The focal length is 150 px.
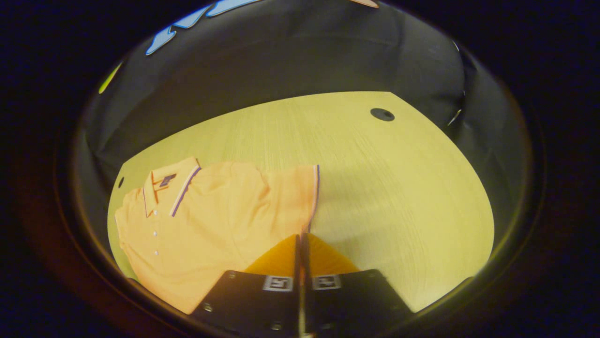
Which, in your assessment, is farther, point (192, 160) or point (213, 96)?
point (213, 96)

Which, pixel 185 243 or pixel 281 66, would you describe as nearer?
pixel 185 243

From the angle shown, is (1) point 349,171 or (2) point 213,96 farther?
(2) point 213,96

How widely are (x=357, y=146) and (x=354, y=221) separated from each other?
0.420ft

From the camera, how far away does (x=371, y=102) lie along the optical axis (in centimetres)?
30.2

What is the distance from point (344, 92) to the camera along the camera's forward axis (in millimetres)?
343

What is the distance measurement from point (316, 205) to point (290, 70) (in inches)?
13.23

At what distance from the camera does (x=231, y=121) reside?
0.311 metres

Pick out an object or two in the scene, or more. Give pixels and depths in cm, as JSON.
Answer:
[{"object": "orange polo shirt", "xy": [221, 220], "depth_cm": 16.1}, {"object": "tabletop", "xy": [375, 169], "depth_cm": 18.1}, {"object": "wooden table", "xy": [384, 188], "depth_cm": 16.1}]

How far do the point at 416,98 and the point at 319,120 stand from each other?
0.343m

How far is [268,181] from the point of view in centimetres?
19.0

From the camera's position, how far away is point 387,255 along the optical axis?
10.9 cm

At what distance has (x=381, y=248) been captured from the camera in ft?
0.381

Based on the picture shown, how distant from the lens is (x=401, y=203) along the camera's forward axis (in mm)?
145

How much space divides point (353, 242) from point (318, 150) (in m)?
0.146

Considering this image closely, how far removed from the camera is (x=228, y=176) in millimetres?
203

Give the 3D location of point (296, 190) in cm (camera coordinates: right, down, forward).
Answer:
(-0.6, 2.4, 17.7)

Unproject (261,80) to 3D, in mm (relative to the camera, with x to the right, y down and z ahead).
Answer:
(-95, -249, 288)
